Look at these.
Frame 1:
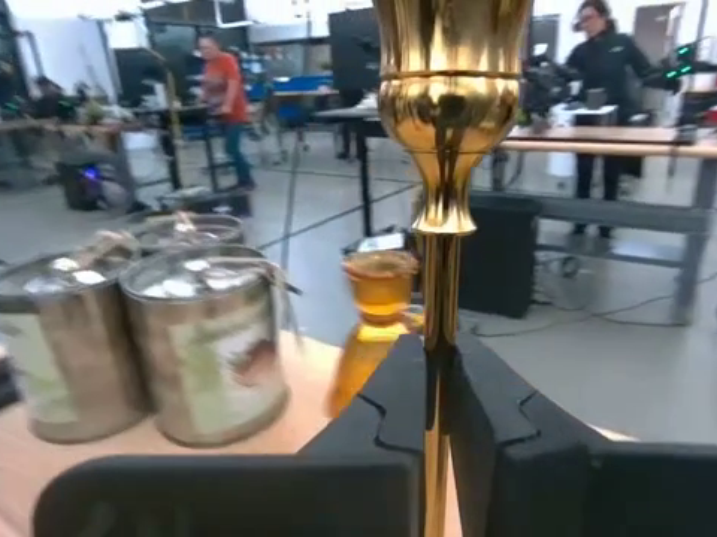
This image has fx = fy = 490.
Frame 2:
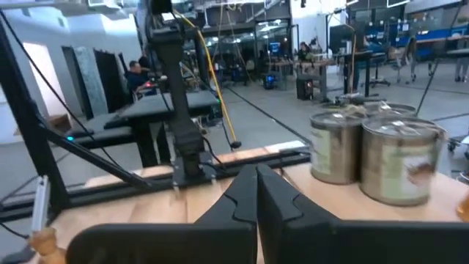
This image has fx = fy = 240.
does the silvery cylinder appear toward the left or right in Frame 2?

right

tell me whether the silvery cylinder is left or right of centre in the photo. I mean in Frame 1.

left

